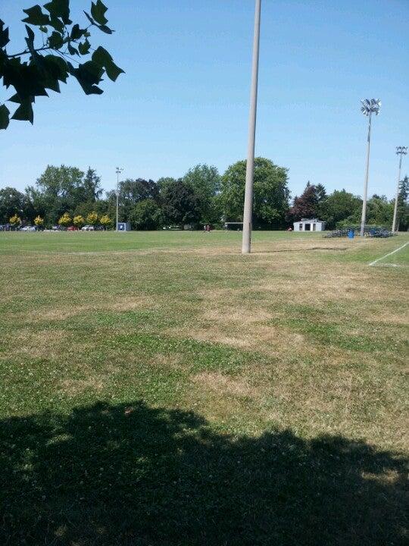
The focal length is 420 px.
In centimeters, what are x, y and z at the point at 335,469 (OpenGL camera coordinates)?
(116, -172, -371)

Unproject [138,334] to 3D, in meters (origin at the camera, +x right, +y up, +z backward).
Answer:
(-1.22, -1.12, -7.73)

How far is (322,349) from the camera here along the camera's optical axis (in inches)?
275

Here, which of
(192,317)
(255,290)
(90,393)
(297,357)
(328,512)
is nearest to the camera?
(328,512)

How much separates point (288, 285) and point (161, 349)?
7.46 meters

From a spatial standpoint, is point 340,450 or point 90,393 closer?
point 340,450

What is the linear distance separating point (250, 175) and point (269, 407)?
20815 mm

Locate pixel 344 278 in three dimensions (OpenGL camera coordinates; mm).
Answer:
(5029, -203, -15062)

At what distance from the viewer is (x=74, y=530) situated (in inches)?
116

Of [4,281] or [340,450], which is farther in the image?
[4,281]

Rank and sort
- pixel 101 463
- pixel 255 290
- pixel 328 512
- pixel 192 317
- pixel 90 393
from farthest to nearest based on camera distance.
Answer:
pixel 255 290 > pixel 192 317 > pixel 90 393 > pixel 101 463 > pixel 328 512

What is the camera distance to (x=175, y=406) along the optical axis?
4.84 metres

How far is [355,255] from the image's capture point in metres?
24.6

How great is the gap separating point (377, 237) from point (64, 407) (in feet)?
174

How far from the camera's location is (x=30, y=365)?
6086 millimetres

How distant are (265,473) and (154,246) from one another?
31.2 metres

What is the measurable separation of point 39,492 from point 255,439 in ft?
6.54

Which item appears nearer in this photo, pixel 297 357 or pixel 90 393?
pixel 90 393

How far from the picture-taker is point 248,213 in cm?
2469

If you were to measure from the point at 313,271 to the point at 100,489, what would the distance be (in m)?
14.7

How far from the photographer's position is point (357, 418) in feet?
15.2

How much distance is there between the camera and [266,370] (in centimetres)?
607

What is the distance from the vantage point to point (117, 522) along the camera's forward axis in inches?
119
